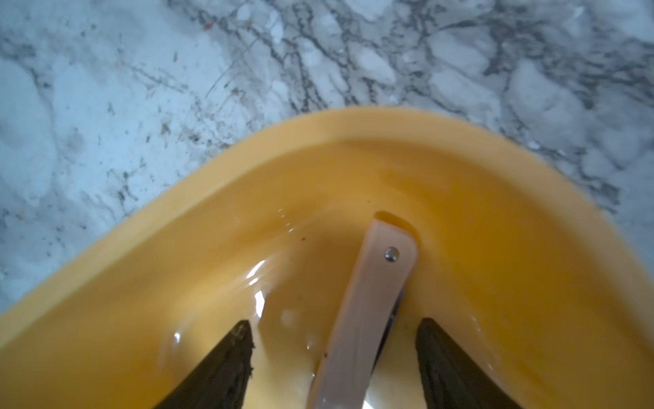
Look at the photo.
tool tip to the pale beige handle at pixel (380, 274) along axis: 1.4 centimeters.
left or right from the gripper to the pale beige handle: Right.
